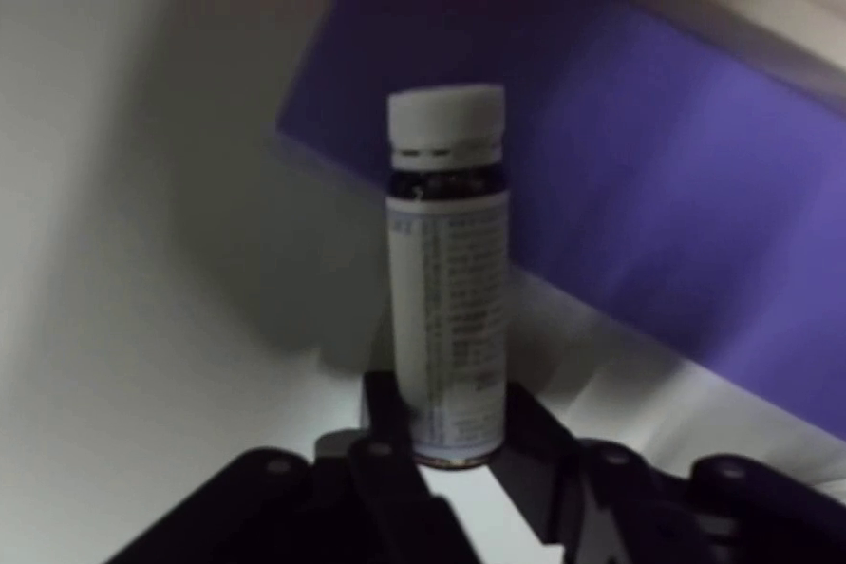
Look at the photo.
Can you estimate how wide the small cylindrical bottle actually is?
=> 2.4 centimeters
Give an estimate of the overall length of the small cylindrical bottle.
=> 7.8 centimeters
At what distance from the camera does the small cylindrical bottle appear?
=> 14.0 centimeters
